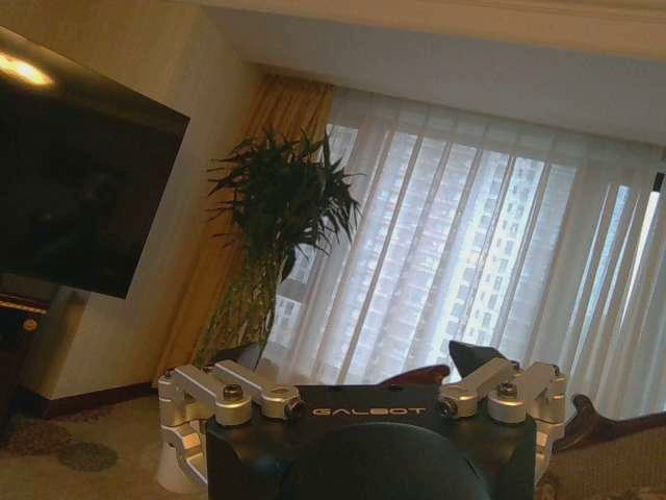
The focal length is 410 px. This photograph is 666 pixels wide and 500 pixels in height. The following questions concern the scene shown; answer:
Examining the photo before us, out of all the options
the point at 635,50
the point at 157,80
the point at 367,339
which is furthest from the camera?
the point at 367,339

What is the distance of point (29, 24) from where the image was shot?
7.272 feet

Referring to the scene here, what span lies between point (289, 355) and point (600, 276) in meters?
1.875

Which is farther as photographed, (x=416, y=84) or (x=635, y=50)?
(x=416, y=84)

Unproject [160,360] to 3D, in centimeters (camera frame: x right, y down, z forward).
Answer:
(-113.8, 68.6, 268.5)

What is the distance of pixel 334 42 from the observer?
207.1cm

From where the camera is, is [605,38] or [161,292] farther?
[161,292]

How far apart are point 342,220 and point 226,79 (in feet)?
3.801

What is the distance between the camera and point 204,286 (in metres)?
2.667

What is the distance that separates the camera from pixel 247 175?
1.967 m

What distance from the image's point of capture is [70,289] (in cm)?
209.5

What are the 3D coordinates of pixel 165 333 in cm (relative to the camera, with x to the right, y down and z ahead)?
(-110.6, 51.0, 269.4)

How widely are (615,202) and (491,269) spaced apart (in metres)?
0.768

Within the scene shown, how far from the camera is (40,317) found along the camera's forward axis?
5.379ft

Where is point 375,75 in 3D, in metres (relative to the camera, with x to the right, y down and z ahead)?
(0.230, -1.010, 2.279)

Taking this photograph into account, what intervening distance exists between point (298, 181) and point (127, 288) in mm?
956

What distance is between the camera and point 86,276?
182.9cm

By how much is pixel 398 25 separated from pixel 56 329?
87.32 inches

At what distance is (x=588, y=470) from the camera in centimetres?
154.8

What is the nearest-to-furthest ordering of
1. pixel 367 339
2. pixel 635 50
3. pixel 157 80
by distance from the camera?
pixel 635 50
pixel 157 80
pixel 367 339

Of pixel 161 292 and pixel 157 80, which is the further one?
pixel 161 292

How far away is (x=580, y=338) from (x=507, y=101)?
132.8 cm

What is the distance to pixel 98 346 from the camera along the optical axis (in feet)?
7.270
